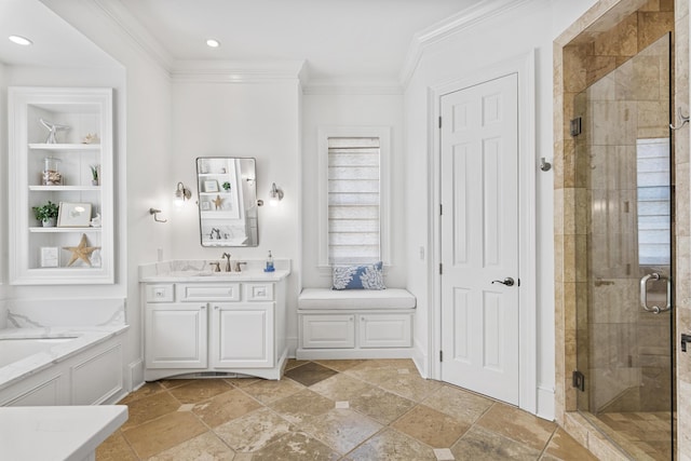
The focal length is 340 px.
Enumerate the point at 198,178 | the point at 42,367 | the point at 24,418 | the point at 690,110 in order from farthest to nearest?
the point at 198,178, the point at 42,367, the point at 690,110, the point at 24,418

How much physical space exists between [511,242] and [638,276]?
0.74 metres

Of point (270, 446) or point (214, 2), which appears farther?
point (214, 2)

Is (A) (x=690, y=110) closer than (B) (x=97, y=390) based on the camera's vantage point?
Yes

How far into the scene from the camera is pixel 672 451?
65.9 inches

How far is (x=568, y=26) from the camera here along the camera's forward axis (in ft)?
7.05

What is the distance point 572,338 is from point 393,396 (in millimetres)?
1335

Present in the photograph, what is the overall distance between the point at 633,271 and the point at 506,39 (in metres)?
1.80

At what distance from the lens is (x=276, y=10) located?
8.70 feet

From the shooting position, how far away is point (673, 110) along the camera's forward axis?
5.26ft

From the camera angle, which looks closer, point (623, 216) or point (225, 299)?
point (623, 216)

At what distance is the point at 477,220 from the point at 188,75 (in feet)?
10.5

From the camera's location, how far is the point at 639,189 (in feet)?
6.28

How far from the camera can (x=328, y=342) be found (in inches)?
136

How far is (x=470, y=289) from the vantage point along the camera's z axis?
2.69 m

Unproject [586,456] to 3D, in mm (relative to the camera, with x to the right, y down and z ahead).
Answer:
(1392, 1302, 1938)

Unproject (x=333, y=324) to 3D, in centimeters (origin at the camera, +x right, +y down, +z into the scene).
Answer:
(-13, 96, 345)

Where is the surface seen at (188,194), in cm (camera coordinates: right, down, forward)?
(-162, -37, 346)

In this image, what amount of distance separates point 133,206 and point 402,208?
8.84ft

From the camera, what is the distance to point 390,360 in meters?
3.40

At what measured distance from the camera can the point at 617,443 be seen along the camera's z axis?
6.24 ft

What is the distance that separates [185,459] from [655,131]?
318 centimetres

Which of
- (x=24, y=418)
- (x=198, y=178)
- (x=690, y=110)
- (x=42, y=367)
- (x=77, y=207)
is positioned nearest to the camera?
(x=24, y=418)
